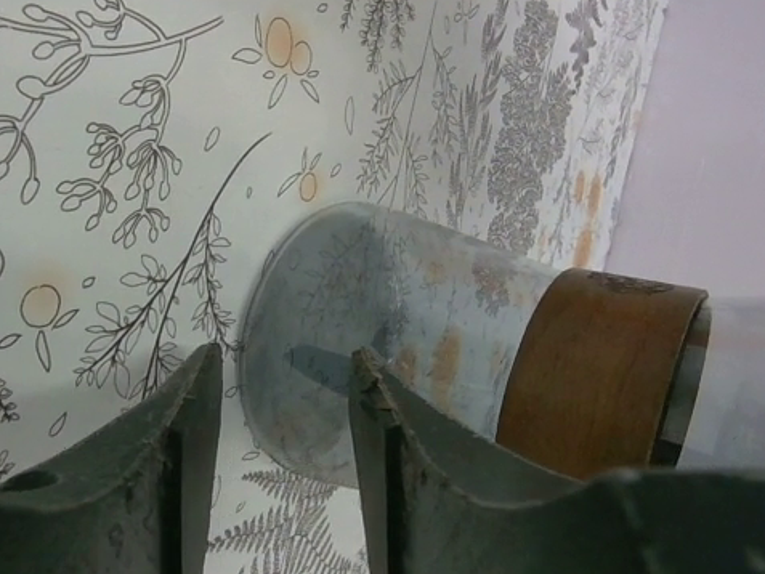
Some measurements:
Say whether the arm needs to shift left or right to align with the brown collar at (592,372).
right
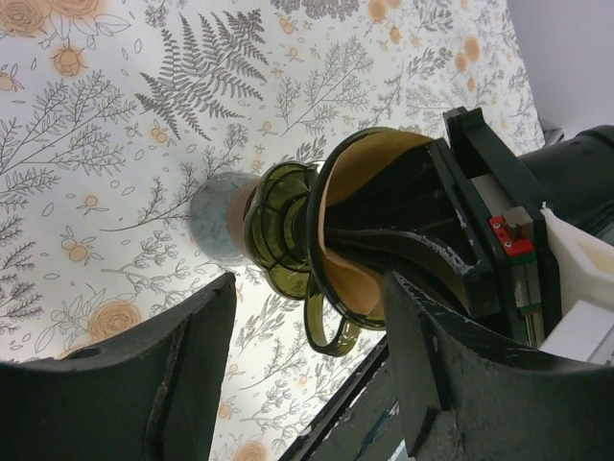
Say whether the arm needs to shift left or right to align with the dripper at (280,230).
left
